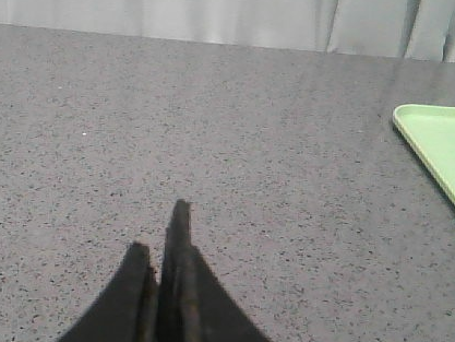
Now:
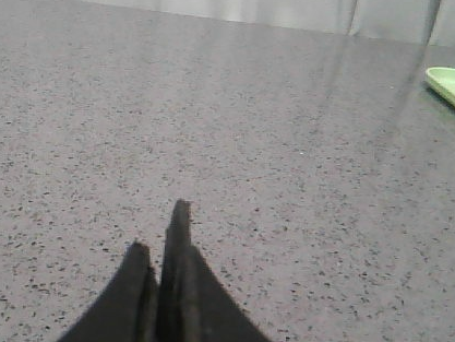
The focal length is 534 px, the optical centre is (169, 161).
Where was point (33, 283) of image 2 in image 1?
out of view
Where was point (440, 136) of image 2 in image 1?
[399, 195]
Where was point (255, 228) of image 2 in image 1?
hidden
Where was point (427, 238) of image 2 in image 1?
[370, 336]
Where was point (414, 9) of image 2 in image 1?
[390, 24]
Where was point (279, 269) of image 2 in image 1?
out of view
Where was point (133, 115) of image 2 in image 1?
[114, 195]
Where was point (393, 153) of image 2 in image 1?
[352, 224]
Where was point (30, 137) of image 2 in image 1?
[18, 237]
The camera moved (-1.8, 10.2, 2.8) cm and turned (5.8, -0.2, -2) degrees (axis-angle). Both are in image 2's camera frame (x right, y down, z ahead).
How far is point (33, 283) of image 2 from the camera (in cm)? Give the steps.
Same point in image 1: out of view, so can't triangulate
Depth ≈ 22.0 cm
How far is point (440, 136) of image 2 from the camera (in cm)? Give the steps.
Same point in image 1: (399, 195)
Lens distortion: small
Corrected for the turn = (399, 195) rotated by (-5.8, 0.2, 2) degrees = (402, 258)
Shift in y = 258 − 136 = 122 px
Pixels from centre = 258 − 161 = 97 px
Depth = (focal length × move down − pixels from centre × move ahead) ÷ shift = (534 × 10.2 − 97 × 2.8) ÷ 122 = (5446.8 − 271.6) ÷ 122 = 5175.2 ÷ 122 = 42.4 cm
